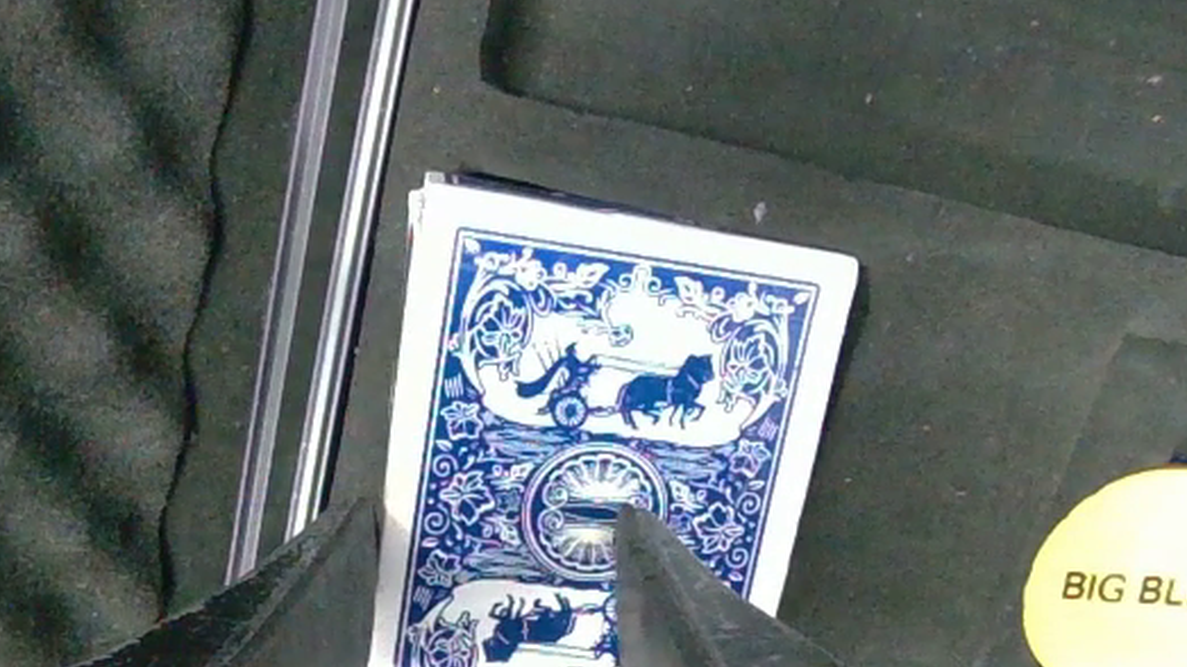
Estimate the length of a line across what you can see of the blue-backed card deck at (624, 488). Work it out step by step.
Physical size ≈ 6.5 cm
Edges: (388, 464), (799, 507)
Size in the image = √((799 - 388)² + (507 - 464)²) = 413 px
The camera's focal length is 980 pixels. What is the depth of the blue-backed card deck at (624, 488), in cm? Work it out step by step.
Distance = focal length × physical size / size in the image = 980 × 6.5 / 413 = 15.4 cm
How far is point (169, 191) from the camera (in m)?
0.153
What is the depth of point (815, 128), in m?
0.166
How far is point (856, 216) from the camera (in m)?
0.148
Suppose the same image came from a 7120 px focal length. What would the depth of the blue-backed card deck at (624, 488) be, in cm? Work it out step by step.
Distance = focal length × physical size / size in the image = 7120 × 6.5 / 413 = 112.1 cm
